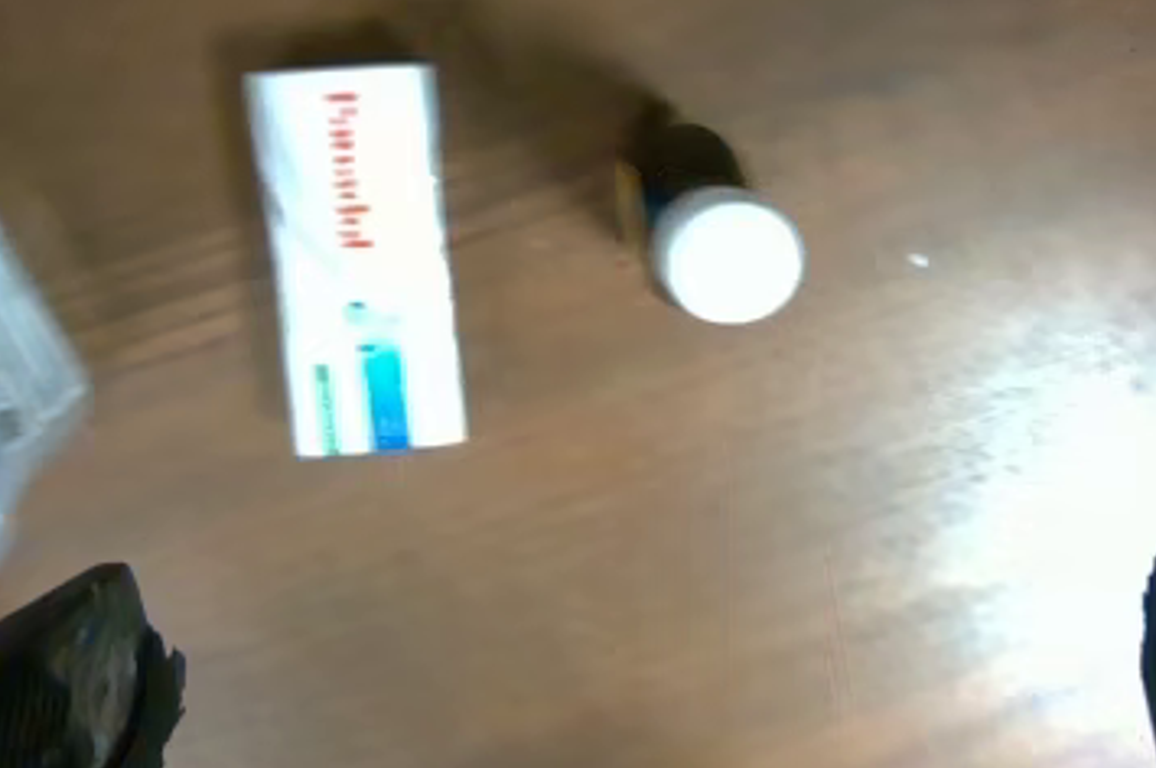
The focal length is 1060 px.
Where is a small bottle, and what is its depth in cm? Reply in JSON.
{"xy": [721, 242], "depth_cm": 24.2}
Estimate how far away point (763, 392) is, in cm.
37.2
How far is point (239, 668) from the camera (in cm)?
37.5
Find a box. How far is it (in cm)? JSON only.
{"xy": [343, 122], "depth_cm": 31.5}
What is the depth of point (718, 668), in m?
0.39
